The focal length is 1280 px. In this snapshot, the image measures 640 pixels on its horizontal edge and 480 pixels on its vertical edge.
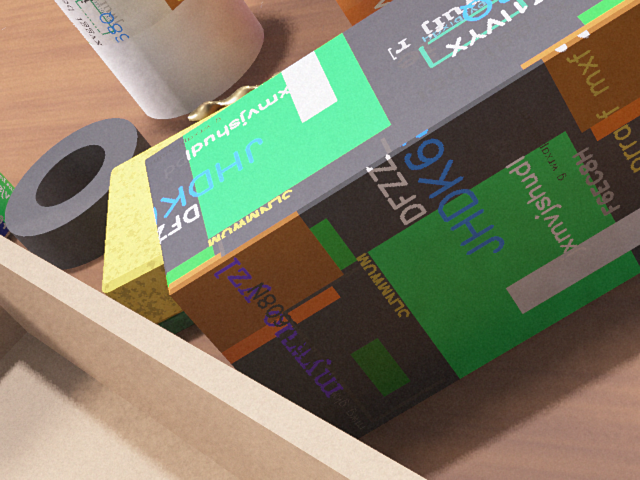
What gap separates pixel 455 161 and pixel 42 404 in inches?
7.35

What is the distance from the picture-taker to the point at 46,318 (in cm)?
36.5

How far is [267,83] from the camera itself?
338mm

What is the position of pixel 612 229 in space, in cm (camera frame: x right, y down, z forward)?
(7.1, -0.3, 31.1)

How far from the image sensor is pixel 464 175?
0.293m

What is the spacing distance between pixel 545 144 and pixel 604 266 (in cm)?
4.2

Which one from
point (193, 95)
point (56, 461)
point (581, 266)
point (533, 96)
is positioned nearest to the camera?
point (533, 96)

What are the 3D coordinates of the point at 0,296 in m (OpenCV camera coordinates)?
(-0.104, 0.018, 0.414)

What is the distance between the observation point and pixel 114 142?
47.8 cm

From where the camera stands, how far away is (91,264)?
1.524 ft

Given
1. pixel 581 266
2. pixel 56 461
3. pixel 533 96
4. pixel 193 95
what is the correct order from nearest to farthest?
pixel 533 96 → pixel 581 266 → pixel 56 461 → pixel 193 95

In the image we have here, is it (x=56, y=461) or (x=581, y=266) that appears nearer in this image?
(x=581, y=266)

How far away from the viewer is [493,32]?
298 millimetres

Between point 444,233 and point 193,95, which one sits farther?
point 193,95

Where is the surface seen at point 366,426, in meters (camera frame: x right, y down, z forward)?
(0.012, 0.048, 0.330)

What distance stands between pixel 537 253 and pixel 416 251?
1.22 inches

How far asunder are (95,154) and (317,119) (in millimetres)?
198

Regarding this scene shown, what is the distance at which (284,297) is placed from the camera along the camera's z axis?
30.2 centimetres

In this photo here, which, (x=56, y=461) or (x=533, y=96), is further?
(x=56, y=461)

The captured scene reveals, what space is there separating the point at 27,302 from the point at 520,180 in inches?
5.98

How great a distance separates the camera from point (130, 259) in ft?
1.299

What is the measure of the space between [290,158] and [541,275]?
2.69 inches

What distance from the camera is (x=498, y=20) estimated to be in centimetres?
30.0
